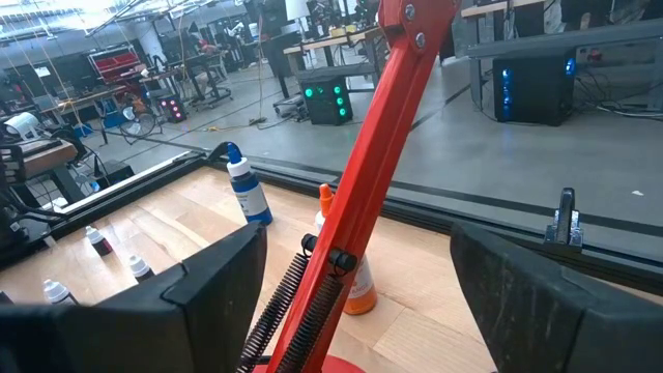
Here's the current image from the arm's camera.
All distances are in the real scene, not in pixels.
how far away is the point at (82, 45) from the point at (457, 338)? approximately 4.60 meters
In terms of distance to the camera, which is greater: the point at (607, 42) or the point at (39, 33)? the point at (39, 33)
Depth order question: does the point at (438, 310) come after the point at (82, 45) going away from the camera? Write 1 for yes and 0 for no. 0
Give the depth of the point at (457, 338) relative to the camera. approximately 0.25 meters
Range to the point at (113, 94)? approximately 3.79 meters
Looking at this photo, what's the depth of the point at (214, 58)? approximately 4.07 meters
